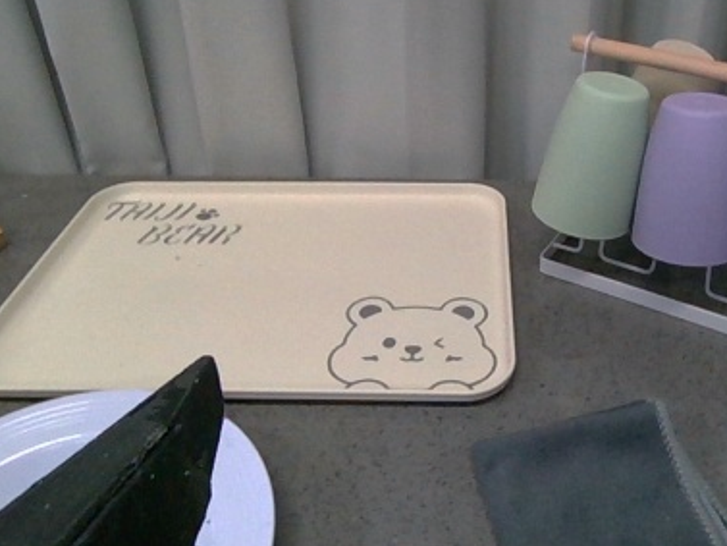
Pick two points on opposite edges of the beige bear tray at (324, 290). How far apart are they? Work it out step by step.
Real size ~ 38.8 cm
Opposite edges: (17, 287), (510, 293)
Size in the image = sqrt((510 - 17)**2 + (293 - 287)**2) = 493 px
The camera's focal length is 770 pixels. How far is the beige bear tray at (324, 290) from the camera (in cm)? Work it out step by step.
Distance = focal length * real size / size in the image = 770 * 38.8 / 493 = 60.6 cm
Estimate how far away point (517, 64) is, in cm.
71.7
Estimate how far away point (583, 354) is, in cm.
54.4
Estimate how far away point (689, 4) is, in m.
0.682
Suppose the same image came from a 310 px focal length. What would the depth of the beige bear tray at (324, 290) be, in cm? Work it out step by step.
Distance = focal length * real size / size in the image = 310 * 38.8 / 493 = 24.4 cm
